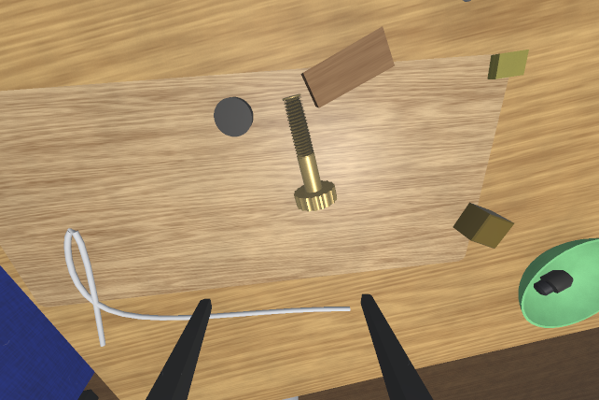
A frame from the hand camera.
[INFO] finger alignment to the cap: Left 4.0 cm, up 7.3 cm.
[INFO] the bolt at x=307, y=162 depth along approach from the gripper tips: 11.5 cm.
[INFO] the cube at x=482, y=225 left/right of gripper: Right.
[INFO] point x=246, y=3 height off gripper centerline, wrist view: Up 15.0 cm.
